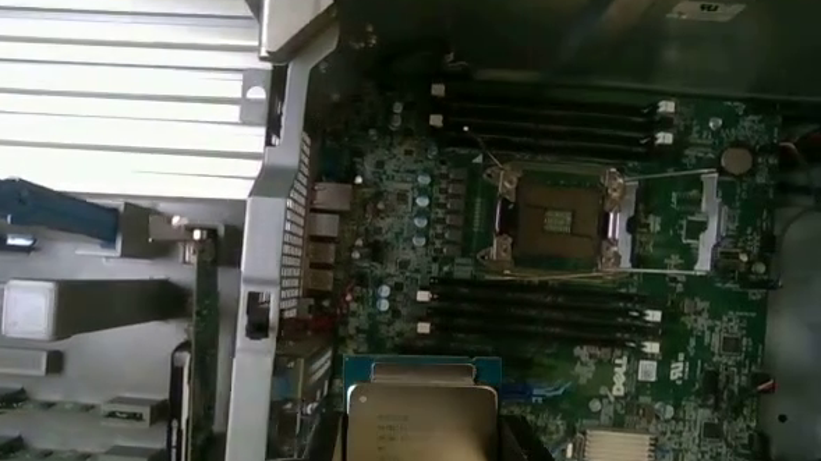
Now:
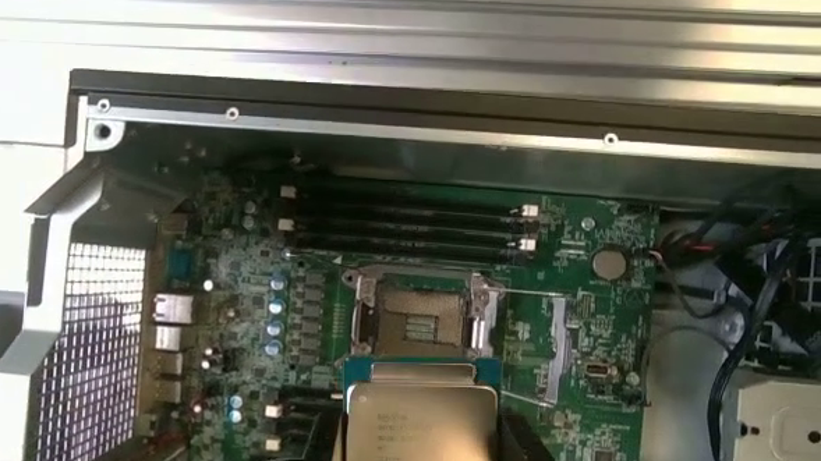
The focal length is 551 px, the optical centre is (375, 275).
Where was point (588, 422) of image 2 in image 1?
[716, 309]
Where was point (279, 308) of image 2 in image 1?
[426, 201]
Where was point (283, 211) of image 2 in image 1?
[432, 109]
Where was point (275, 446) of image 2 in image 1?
[426, 329]
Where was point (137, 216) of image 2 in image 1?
[328, 90]
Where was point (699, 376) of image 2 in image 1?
[818, 268]
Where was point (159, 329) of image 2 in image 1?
[318, 216]
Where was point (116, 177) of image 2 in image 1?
[343, 32]
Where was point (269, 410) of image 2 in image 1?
[421, 294]
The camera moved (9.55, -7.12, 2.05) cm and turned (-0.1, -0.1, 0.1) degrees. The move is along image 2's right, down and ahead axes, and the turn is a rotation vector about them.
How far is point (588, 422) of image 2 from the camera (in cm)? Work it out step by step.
Same point in image 1: (716, 309)
Lens distortion: small
With the camera's turn undone = (716, 309) rotated by (0.1, 0.1, -0.1) degrees = (717, 307)
Disparity in x = 717 - 588 = 129 px
Pixels from centre = 717 - 375 = 342 px
Depth = (focal length · move right - pixels from centre · move ahead) / disparity = (551 · 9.55 - 342 · 2.05) / 129 = (5262.05 - 701.1) / 129 = 4560.95 / 129 = 35.4 cm
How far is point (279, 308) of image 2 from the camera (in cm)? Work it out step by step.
Same point in image 1: (426, 201)
Lens distortion: small
With the camera's turn undone = (426, 201) rotated by (0.1, 0.1, -0.1) degrees = (427, 200)
Disparity in x = 427 - 279 = 148 px
Pixels from centre = 427 - 375 = 52 px
Depth = (focal length · move right - pixels from centre · move ahead) / disparity = (551 · 9.55 - 52 · 2.05) / 148 = (5262.05 - 106.6) / 148 = 5155.45 / 148 = 34.8 cm
